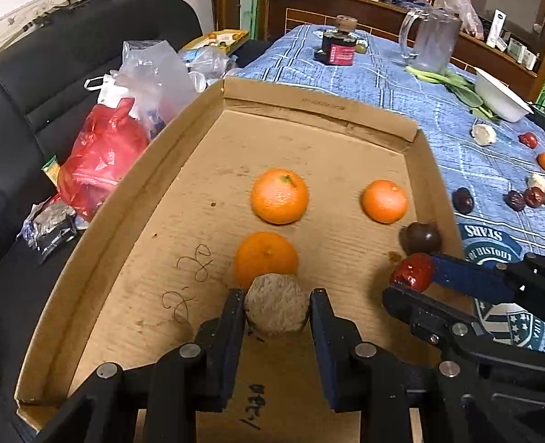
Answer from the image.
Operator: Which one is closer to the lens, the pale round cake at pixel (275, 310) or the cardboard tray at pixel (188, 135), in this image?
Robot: The pale round cake.
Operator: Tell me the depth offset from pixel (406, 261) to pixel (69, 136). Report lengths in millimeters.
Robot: Around 521 millimetres.
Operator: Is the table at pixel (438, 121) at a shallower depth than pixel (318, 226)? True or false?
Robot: False.
